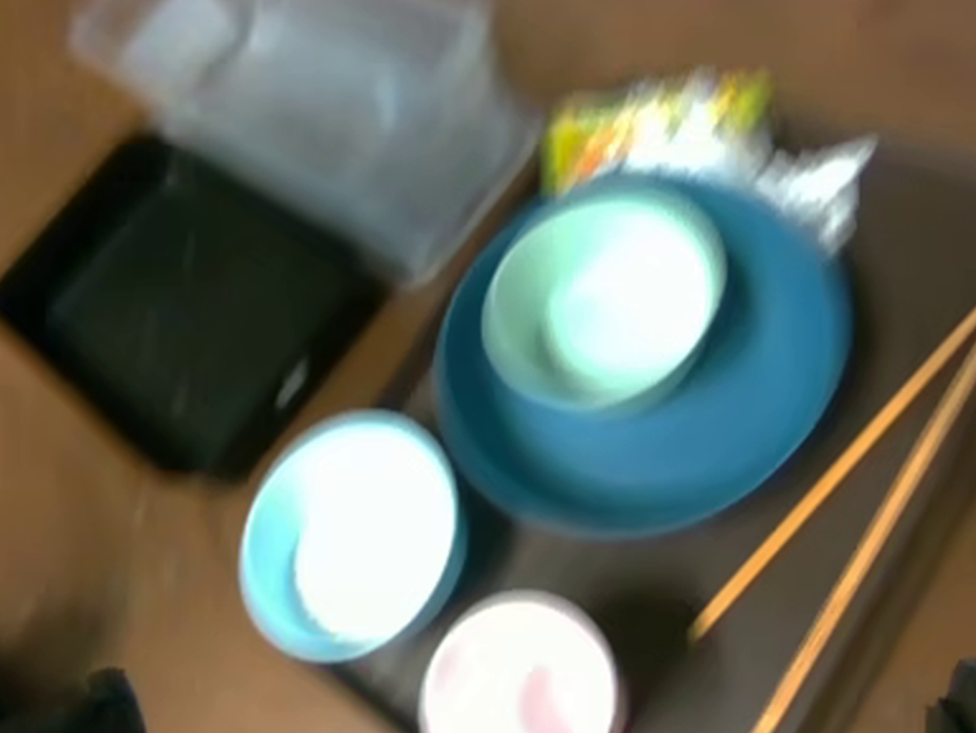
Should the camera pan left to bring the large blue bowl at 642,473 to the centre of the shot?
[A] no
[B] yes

A

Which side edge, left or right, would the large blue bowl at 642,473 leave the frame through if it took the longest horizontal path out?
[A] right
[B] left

B

